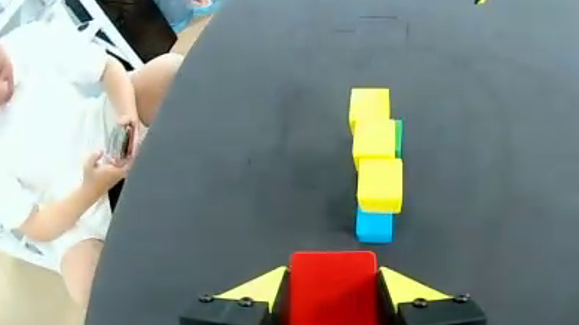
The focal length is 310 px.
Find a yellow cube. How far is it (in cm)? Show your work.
Position in the image: (379, 175)
Edge pixels: (380, 159), (380, 212)
Span in pixels = 212 - 159 = 53 px
Real span ≈ 3.7 cm
Depth = focal length × real span / span in pixels = 310 × 3.7 / 53 = 21.6 cm
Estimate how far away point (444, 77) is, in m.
0.35
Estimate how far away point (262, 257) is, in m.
0.29
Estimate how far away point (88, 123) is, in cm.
74.0
